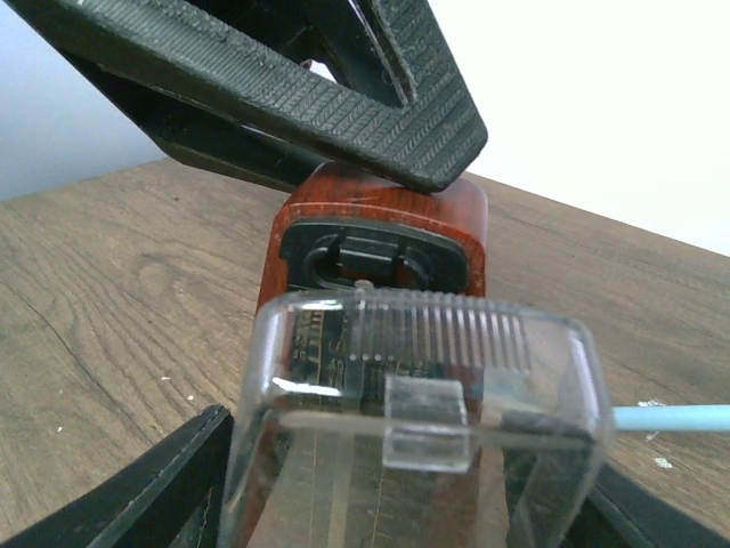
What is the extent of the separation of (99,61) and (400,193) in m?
0.058

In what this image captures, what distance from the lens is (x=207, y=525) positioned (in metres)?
0.076

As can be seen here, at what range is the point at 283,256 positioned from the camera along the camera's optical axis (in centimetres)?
8.1

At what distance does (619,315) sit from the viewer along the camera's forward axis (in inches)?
14.94

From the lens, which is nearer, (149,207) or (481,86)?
(149,207)

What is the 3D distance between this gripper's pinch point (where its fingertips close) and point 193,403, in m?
0.219

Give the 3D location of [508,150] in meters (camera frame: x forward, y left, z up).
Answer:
(0.586, -0.192, 0.163)

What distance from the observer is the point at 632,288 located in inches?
16.35

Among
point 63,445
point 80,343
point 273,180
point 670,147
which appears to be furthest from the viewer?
point 670,147

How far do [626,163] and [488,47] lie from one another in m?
0.218

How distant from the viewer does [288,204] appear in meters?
0.081

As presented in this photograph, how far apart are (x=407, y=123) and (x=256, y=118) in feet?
0.087

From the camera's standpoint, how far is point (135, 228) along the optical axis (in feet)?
1.477

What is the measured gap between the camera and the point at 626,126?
1.605 feet

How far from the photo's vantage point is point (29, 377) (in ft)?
0.946

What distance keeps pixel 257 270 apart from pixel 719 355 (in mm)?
384

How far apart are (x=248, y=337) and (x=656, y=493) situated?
0.902ft

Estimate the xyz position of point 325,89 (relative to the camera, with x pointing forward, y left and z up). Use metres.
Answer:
(0.075, 0.006, 0.031)

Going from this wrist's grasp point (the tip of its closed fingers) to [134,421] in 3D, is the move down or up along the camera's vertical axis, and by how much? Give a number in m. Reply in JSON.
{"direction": "down", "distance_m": 0.055}

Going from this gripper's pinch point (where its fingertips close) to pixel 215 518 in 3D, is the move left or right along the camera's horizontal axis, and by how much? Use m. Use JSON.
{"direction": "left", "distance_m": 0.028}

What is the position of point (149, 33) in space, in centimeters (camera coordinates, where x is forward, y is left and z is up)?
(6.8, 3.3, 3.7)

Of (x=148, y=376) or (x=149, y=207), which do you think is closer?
(x=148, y=376)

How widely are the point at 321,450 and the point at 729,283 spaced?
20.50 inches

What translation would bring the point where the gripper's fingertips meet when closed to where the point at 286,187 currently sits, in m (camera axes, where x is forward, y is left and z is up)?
(0.020, 0.021, 0.057)

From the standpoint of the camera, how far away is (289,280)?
8.3 centimetres

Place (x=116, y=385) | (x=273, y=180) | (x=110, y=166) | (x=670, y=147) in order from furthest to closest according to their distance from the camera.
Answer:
(x=110, y=166), (x=670, y=147), (x=116, y=385), (x=273, y=180)

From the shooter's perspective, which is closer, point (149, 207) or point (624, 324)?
point (624, 324)
